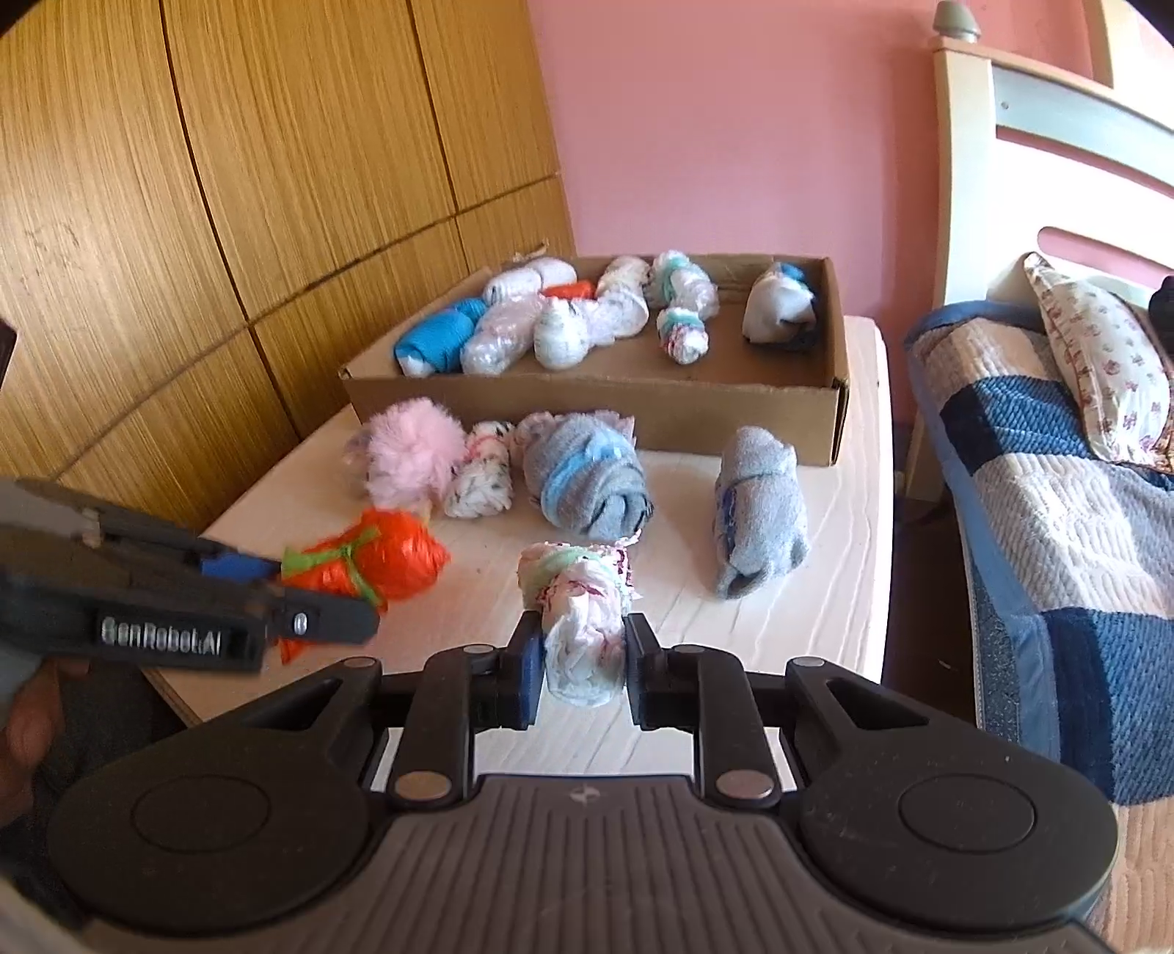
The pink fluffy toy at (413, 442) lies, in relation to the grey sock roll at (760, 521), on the left side of it in the image.
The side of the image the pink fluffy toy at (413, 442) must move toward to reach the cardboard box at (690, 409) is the right.
